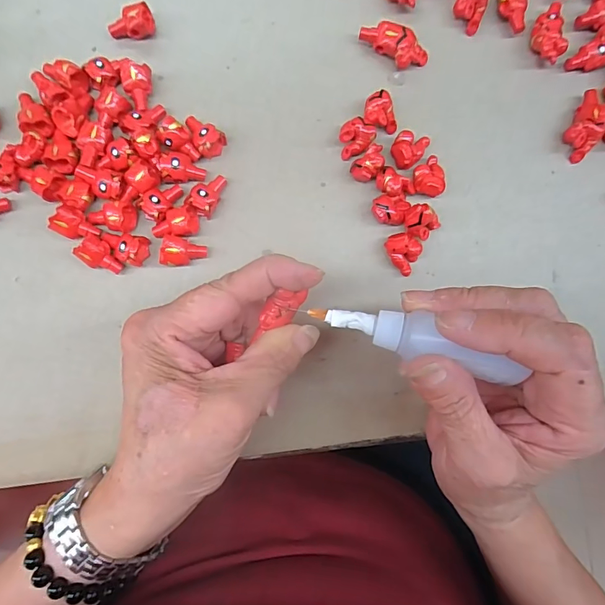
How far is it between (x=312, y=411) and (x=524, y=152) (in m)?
0.20

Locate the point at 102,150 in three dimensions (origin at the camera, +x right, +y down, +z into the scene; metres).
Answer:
(-0.113, -0.086, 0.238)

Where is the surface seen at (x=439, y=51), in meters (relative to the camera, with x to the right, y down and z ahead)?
(0.085, -0.156, 0.260)

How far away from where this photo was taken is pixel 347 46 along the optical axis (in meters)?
0.26

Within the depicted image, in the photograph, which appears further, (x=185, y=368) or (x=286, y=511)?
(x=286, y=511)

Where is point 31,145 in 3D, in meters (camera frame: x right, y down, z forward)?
(-0.149, -0.086, 0.232)

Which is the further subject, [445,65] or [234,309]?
[445,65]

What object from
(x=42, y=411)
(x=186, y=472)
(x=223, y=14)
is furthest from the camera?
(x=223, y=14)

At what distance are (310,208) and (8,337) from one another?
0.18m

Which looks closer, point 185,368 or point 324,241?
point 185,368

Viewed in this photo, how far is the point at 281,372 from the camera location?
18.9 centimetres

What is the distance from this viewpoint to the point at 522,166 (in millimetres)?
257

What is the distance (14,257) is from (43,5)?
0.15 m

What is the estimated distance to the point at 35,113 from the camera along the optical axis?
231mm

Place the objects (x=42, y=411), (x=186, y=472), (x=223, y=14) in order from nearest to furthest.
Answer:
(x=186, y=472), (x=42, y=411), (x=223, y=14)

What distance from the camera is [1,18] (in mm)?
250

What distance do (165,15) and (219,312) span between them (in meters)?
0.20

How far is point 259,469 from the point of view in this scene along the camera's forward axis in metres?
0.28

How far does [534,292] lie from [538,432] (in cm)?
5.6

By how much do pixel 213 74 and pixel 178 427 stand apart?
0.681 feet

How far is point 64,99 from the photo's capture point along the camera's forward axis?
235mm

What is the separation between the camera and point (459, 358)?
0.17 metres

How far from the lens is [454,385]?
6.70 inches
